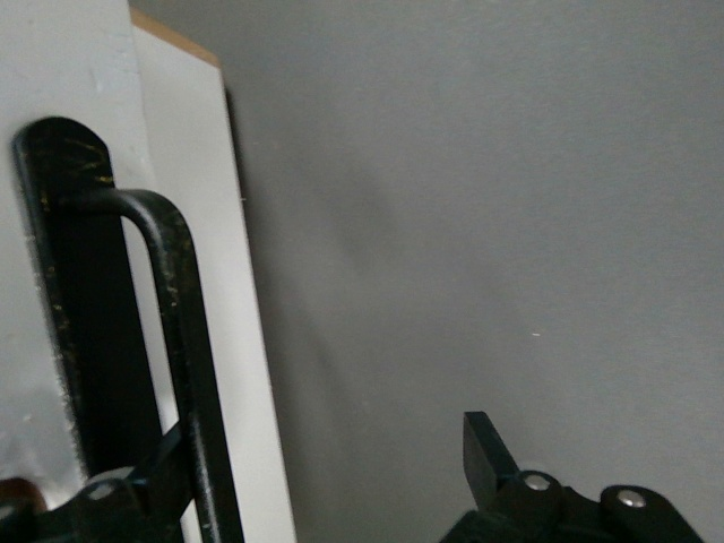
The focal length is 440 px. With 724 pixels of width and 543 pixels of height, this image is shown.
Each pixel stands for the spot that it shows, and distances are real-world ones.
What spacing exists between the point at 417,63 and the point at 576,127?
0.307 ft

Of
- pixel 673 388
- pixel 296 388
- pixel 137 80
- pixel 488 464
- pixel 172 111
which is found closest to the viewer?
pixel 488 464

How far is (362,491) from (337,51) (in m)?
0.286

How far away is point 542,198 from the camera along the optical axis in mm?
245

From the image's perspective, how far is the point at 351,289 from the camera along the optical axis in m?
0.279

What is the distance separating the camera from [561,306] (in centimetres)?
25.3

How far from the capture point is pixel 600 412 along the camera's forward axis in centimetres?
25.9

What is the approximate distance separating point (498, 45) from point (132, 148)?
19.1 cm

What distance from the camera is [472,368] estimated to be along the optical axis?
10.68 inches

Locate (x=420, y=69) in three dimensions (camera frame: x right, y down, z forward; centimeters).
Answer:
(3.1, -11.7, 24.6)

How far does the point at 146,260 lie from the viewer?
0.520 ft

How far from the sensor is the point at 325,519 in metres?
0.316

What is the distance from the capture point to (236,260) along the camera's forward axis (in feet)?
0.867

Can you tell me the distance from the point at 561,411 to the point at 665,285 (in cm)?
9.3

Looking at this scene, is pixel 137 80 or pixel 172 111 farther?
pixel 172 111

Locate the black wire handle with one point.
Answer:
[170,341]

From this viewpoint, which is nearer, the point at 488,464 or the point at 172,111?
the point at 488,464

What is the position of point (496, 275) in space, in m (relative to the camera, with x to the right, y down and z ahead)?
(0.077, -0.001, 0.258)
